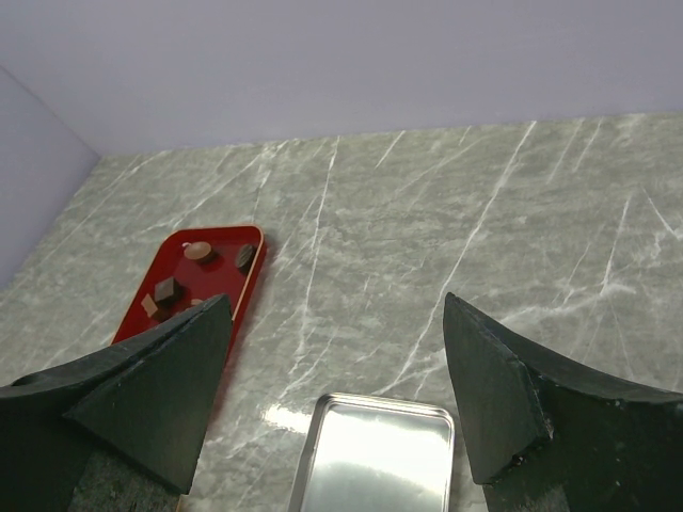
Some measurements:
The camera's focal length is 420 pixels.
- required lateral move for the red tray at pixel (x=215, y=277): Left.
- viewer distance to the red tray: 50.4cm.
